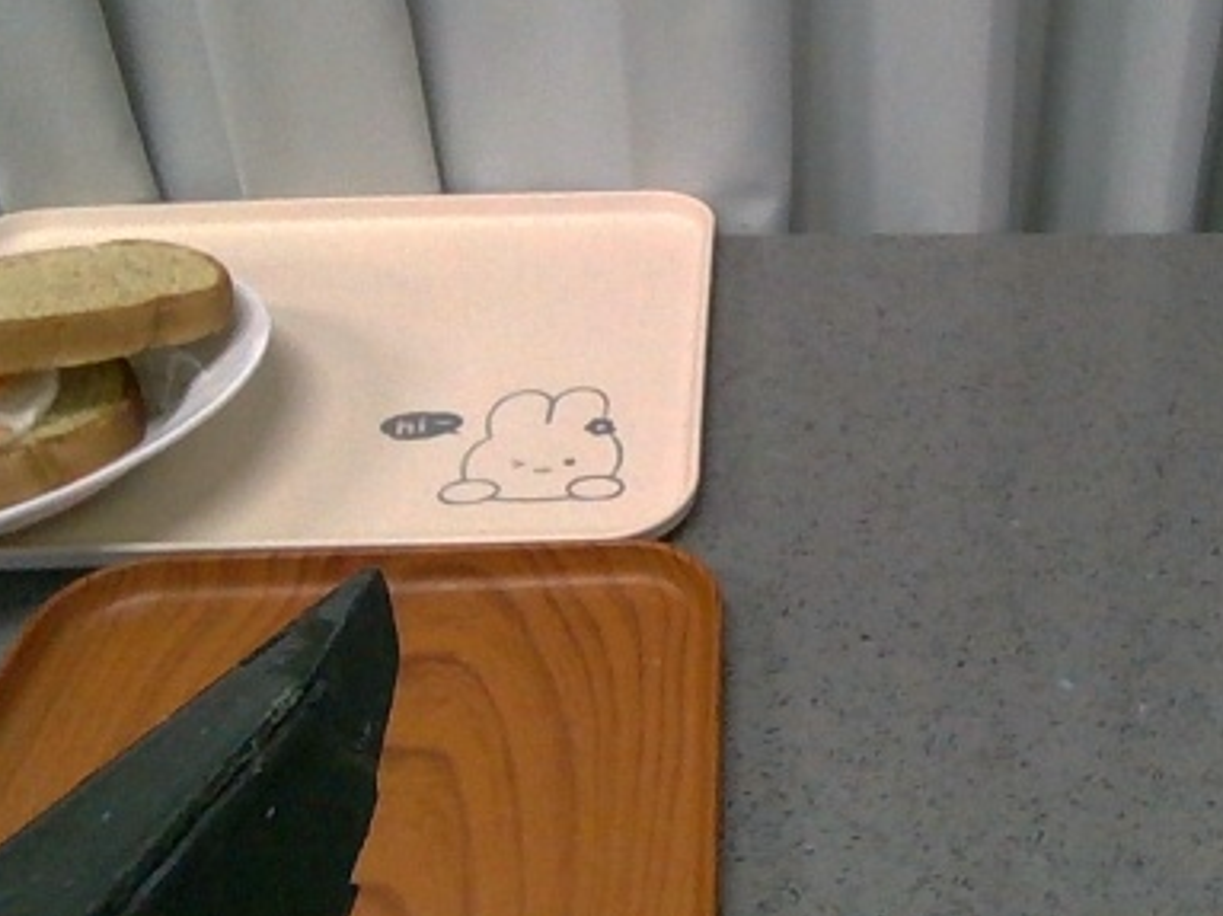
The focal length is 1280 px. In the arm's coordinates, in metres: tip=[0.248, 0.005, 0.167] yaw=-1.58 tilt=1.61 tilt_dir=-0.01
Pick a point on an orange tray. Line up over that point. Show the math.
Orange tray: pixel (439, 812)
Going straight down, the gripper lands: below the image
Offset right in the image ≈ -0.114 m
Offset up in the image ≈ 0.166 m
Image right, in the arm's axes = (cos(yaw), sin(yaw)) = (cos(-1.58), sin(-1.58)) = (-0.009, -1.000)
Image up, in the arm's axes = (-sin(yaw), cos(yaw)) = (1.000, -0.009)
Move = offset right · image right + offset up · image up = -0.114 · (-0.009, -1.000) + 0.166 · (1.000, -0.009) = (0.167, 0.113) m
New position = tip + move = (0.248, 0.005) + (0.167, 0.113) = (0.415, 0.118) m
Distance to move = √(0.167² + 0.113²) = 0.202 m
Already lined up (within 0.02 m)? 0.202 ≥ 0.02, so no
